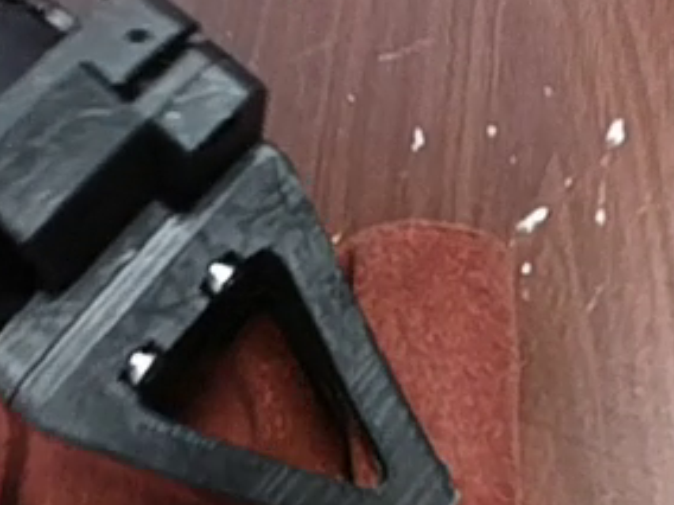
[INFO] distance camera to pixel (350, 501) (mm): 143
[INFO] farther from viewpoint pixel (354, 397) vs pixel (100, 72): pixel (354, 397)
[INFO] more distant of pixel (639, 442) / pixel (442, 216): pixel (442, 216)
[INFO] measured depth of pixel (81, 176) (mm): 116
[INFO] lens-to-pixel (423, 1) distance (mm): 239
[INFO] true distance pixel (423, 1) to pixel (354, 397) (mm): 142
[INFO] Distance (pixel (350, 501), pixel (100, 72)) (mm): 87
